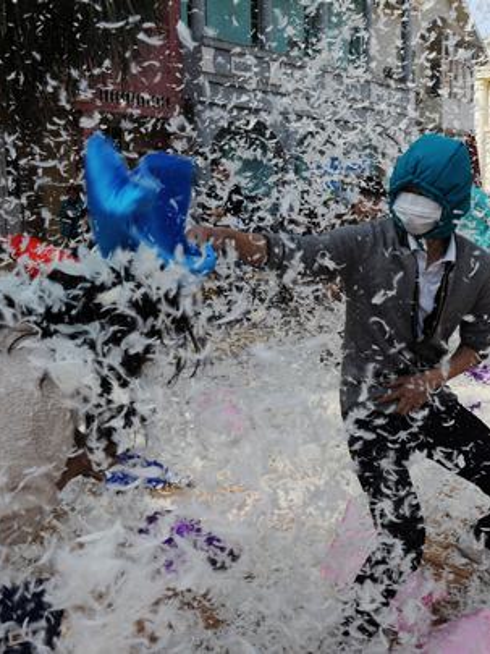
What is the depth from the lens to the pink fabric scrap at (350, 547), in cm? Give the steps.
Edges: (366, 503), (333, 584)
Actual span across the view ~ 36.1 cm
Span in pixels = sqrt((366 - 333)**2 + (584 - 503)**2) = 87 px
Focal length ~ 750 px
Depth = focal length * actual span / span in pixels = 750 * 36.1 / 87 = 311.2 cm
